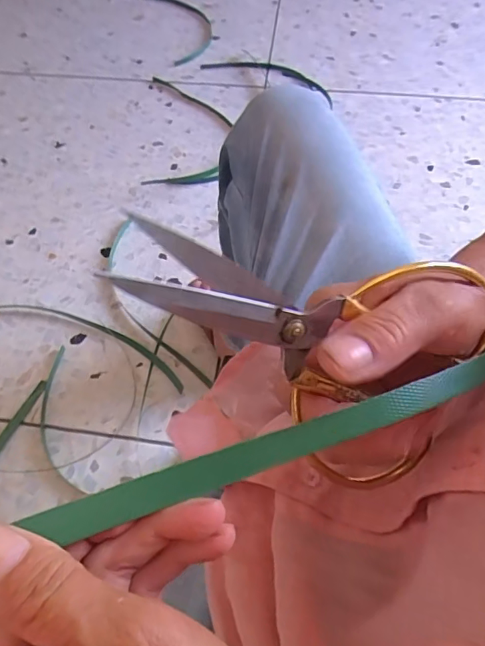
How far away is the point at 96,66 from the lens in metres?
1.28

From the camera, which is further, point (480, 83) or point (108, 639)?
point (480, 83)

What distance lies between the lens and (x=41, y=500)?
29.36 inches

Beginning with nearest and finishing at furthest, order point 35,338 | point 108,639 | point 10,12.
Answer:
point 108,639
point 35,338
point 10,12

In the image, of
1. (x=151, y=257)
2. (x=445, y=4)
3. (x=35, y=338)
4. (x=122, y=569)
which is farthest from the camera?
(x=445, y=4)

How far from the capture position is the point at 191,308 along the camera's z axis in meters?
0.17

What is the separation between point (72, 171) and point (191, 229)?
338 mm

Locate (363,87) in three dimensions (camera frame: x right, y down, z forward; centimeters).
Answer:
(30.9, -60.2, 116.2)

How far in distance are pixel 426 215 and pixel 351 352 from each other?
0.90 meters

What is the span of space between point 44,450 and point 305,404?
26.55 inches

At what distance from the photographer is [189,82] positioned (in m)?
1.22

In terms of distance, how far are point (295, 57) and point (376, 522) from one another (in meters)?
1.28

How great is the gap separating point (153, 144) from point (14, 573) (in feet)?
3.59

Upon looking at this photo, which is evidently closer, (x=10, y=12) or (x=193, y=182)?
(x=193, y=182)

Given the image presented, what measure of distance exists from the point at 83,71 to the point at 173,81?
11.11 inches

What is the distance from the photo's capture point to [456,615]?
16.1 centimetres

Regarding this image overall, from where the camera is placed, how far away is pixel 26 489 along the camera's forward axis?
74.8cm

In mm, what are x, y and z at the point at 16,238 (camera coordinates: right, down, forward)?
(-472, -178, 972)

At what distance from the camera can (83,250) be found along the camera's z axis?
3.153 ft

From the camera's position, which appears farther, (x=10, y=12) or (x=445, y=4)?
(x=10, y=12)

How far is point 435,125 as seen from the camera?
109.5cm

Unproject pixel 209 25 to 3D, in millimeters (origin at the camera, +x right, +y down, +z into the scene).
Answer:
(-99, -904, 1361)

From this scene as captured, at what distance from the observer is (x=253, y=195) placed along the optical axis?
0.44m
